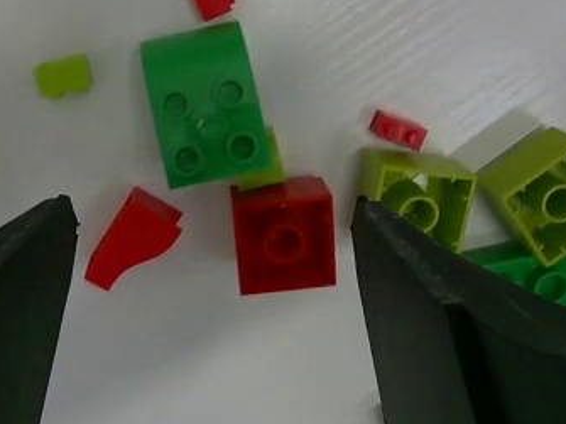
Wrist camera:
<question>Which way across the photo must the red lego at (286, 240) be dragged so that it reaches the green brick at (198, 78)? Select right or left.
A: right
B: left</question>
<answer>B: left</answer>
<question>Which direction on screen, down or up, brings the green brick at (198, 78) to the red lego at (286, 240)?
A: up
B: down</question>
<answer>B: down</answer>
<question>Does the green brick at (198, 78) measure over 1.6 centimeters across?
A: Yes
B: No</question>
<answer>A: Yes</answer>
